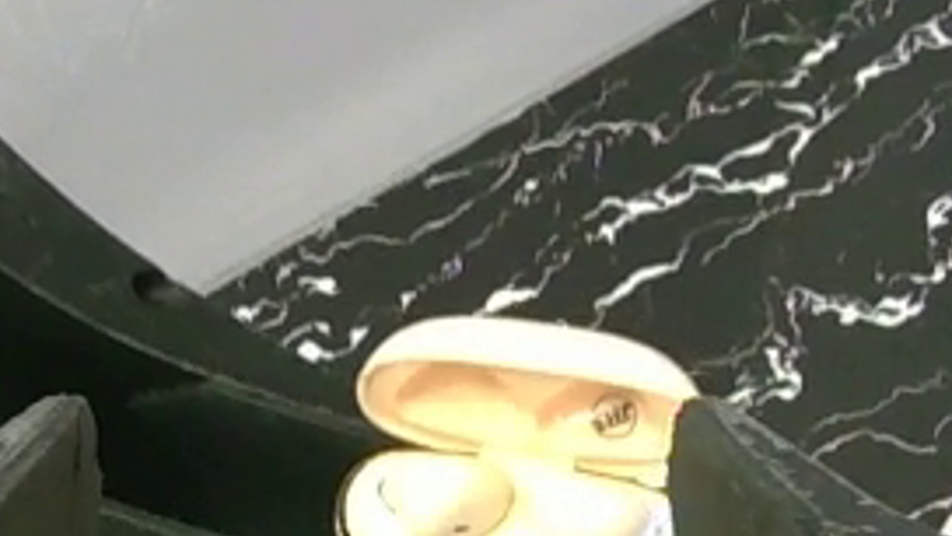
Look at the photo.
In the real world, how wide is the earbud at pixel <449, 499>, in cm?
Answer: 1.5 centimetres
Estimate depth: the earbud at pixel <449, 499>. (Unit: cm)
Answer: 20.0 centimetres
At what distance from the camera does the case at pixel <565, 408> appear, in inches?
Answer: 8.1 inches
